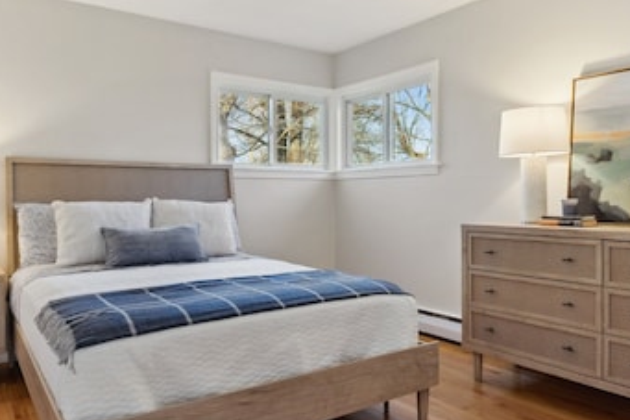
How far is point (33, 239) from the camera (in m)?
3.260
